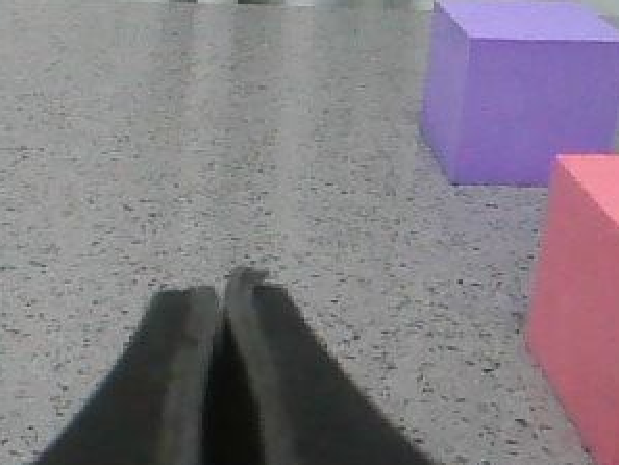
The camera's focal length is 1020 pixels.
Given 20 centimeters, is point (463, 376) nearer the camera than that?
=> No.
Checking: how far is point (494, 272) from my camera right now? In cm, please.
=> 34.7 centimeters.
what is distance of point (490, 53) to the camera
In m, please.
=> 0.386 meters.
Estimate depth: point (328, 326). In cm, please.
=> 31.0 centimeters.
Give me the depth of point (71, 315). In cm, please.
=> 30.3 centimeters.
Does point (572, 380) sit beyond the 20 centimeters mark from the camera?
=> Yes.
